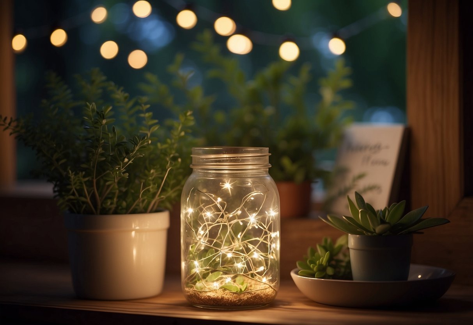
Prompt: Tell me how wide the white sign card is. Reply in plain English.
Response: The white sign card: about 3.6 inches.

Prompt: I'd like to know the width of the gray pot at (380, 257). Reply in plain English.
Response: About 2.5 inches, judging by the image.

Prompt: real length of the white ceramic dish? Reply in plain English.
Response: Looks like 6.2 inches.

